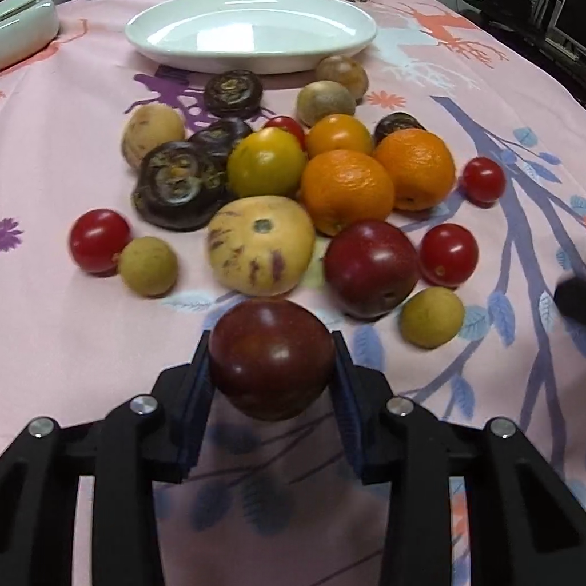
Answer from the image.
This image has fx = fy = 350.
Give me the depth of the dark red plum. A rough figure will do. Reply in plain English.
Depth: 4 inches.
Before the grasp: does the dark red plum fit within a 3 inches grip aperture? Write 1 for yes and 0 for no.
1
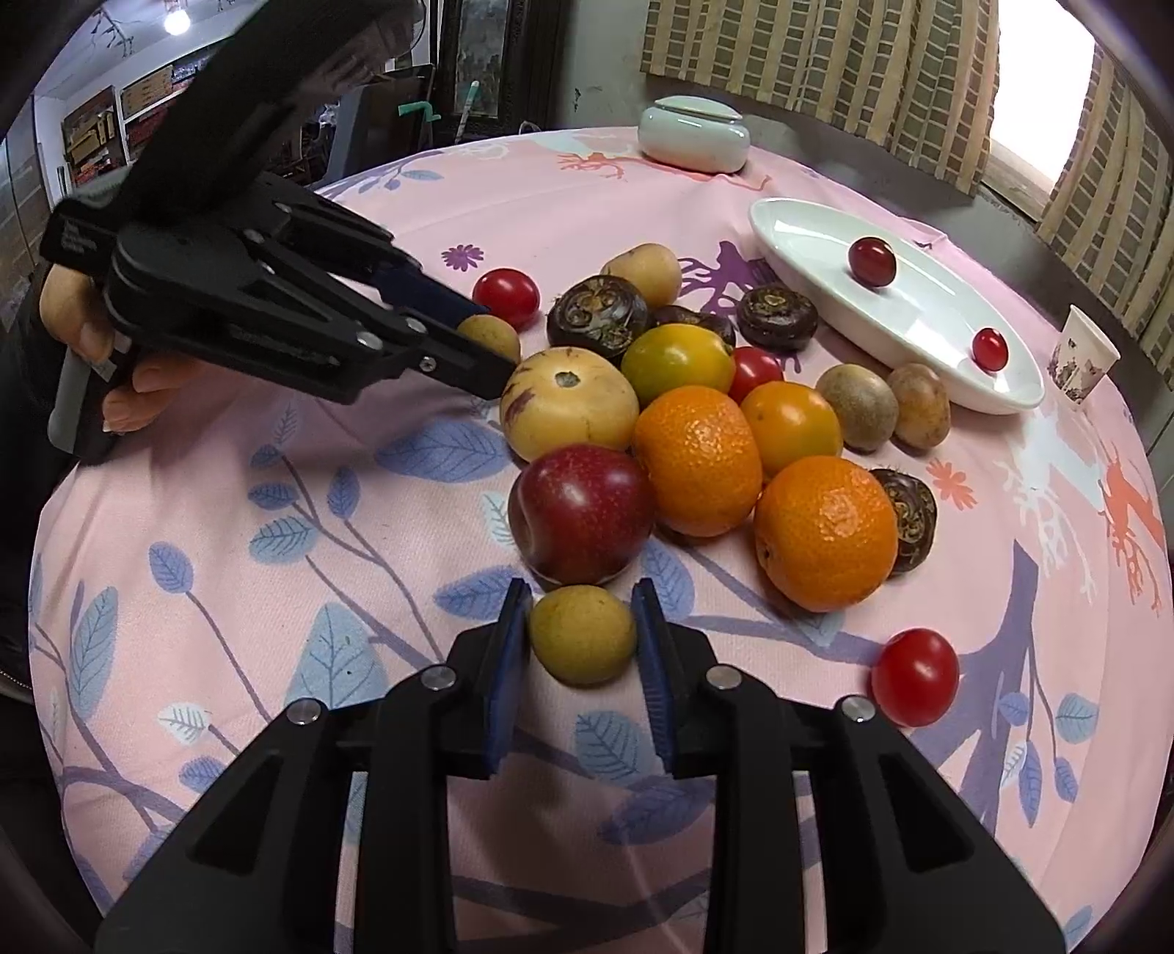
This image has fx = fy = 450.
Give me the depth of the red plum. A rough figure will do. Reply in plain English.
Depth: 4 inches.
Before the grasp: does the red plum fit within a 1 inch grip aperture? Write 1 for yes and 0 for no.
0
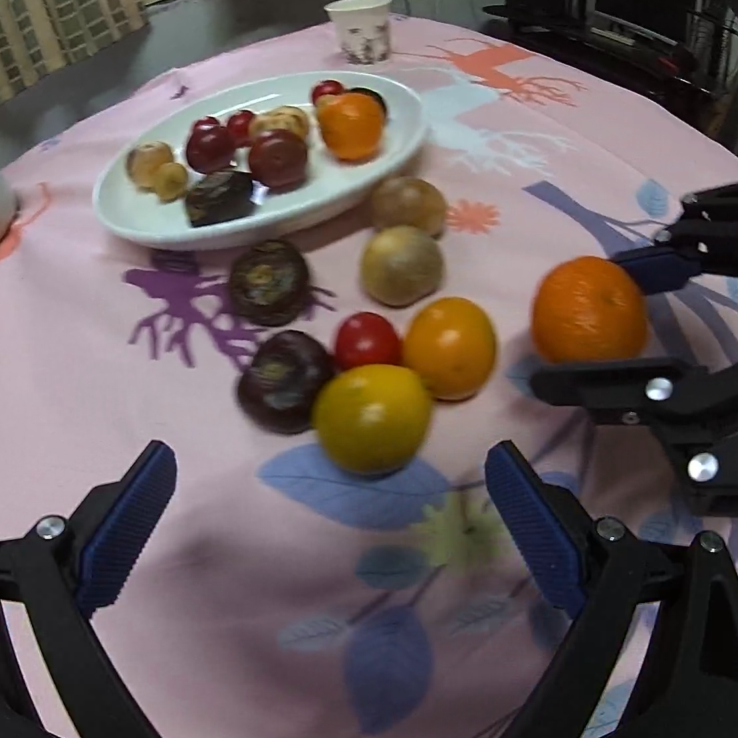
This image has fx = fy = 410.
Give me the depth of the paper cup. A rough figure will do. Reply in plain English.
Depth: 14 inches.
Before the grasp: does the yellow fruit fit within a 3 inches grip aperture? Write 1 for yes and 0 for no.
1
